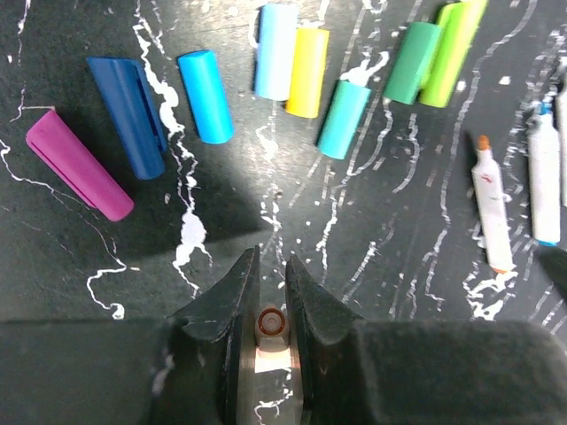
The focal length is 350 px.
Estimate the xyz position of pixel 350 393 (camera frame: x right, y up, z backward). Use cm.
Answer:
(0.8, -1.9, -3.6)

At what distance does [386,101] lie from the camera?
152mm

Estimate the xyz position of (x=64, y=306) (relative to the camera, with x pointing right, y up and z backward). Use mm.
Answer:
(-93, -40, -150)

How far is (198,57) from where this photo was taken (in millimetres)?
112

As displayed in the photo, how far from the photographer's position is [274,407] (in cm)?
24.0

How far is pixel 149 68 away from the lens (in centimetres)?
11.7

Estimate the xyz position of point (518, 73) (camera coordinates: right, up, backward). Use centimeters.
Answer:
(11.9, 7.0, -16.8)

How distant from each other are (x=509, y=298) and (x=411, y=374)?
0.989 feet

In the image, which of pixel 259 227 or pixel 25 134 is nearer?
pixel 25 134

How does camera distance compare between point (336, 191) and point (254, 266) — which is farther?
point (336, 191)

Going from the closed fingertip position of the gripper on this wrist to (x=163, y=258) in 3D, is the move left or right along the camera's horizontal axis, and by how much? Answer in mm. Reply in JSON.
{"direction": "left", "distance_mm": 49}

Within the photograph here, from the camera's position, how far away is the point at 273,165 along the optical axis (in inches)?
5.90

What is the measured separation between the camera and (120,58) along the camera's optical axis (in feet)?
0.358

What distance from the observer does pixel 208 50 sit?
0.120 meters

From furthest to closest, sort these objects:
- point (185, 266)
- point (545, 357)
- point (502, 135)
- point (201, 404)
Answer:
point (502, 135)
point (185, 266)
point (201, 404)
point (545, 357)

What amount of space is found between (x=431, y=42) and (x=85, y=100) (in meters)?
0.130

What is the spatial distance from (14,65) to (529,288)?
1.133ft

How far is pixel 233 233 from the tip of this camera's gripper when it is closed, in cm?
2.4

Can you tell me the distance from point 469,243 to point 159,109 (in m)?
0.200

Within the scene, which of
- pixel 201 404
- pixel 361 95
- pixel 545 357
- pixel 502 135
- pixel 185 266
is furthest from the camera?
pixel 502 135

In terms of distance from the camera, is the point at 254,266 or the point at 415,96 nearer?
the point at 254,266

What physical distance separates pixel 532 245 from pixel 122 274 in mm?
268

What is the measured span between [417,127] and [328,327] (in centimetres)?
12.6

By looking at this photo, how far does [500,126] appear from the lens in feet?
0.596

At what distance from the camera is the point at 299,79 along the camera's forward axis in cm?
12.9

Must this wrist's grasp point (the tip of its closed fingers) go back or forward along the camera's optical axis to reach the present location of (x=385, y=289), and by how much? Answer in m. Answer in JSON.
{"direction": "forward", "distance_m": 0.066}

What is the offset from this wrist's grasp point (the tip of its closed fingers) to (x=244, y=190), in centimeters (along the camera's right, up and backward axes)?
(-1.3, 2.9, -0.2)
